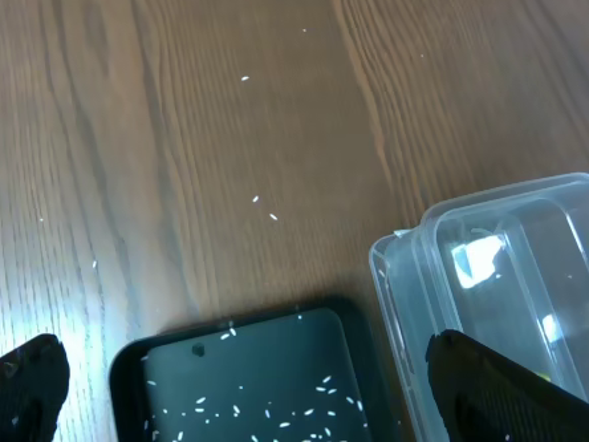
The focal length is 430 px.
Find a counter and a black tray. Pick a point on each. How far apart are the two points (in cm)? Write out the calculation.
Counter: at (149, 122), depth: about 37.0 cm
Black tray: at (214, 349), depth: about 33.2 cm
Difference across the image: about 19.1 cm
Depth difference = 37.0 - 33.2 = 3.8 cm
Total distance = sqrt(difference across the image^2 + depth difference^2) = sqrt(19.1^2 + 3.8^2) = 19.5 cm
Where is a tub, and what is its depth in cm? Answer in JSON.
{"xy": [560, 230], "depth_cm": 30.9}
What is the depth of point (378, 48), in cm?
40.2
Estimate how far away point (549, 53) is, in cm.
41.6
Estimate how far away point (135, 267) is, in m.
0.342
